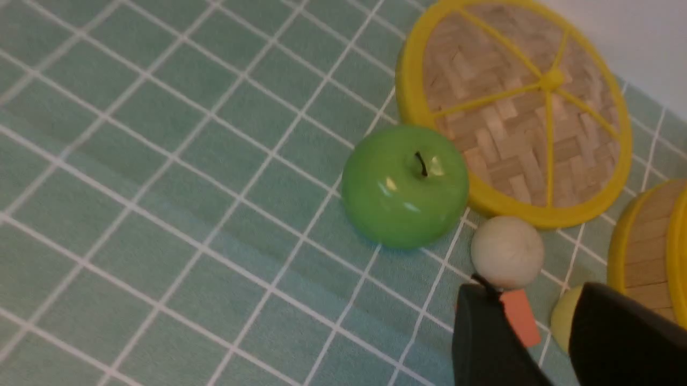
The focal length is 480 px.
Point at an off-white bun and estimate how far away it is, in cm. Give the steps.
Location: (506, 245)
Edge pixels: (471, 252), (543, 252)
Span in the image = 543 − 471 = 72 px
True span ≈ 4.7 cm
Distance = focal length × true span / span in the image = 480 × 4.7 / 72 = 31.3 cm
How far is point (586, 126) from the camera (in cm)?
39.2
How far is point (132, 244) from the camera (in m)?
0.27
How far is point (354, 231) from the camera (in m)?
0.32
